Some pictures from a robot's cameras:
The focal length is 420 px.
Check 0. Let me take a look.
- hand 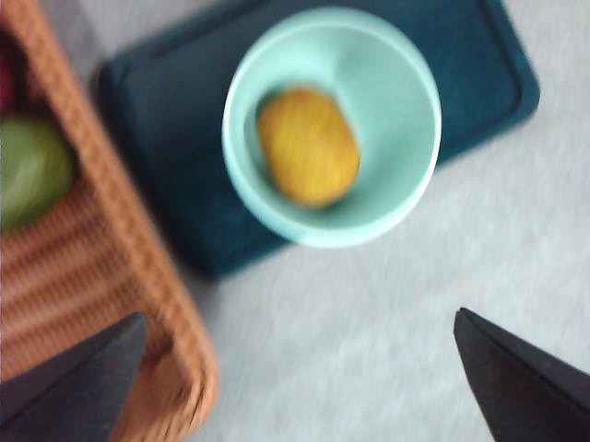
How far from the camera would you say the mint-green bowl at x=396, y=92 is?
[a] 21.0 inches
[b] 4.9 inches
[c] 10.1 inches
[c]
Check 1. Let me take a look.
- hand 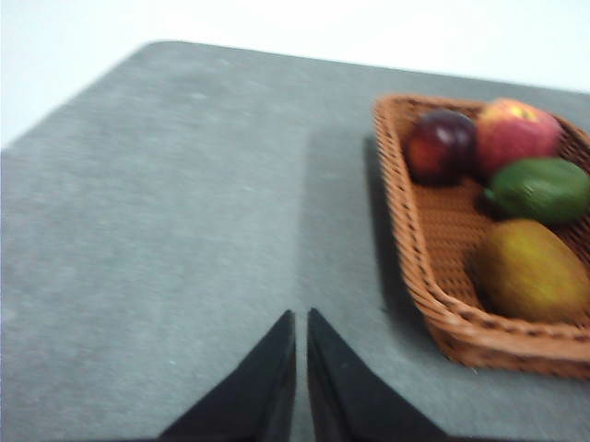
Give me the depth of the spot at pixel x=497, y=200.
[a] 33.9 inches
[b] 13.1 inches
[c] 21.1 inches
[b]
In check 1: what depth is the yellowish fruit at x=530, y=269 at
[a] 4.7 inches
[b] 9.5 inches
[b]
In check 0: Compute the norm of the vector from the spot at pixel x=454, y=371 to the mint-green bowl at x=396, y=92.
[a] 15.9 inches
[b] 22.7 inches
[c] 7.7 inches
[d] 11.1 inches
[c]
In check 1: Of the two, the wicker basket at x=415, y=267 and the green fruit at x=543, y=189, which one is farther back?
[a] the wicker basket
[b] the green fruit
[b]
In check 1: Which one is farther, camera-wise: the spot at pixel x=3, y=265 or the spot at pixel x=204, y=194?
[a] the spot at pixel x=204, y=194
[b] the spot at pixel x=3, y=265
[a]
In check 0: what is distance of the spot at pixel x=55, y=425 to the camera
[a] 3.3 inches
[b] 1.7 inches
[a]
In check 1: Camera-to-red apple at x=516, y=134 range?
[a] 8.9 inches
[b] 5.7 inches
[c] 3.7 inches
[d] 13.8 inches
[d]
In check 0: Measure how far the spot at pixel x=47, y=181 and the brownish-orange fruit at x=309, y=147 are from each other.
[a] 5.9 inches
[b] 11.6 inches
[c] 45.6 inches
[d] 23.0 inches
[a]
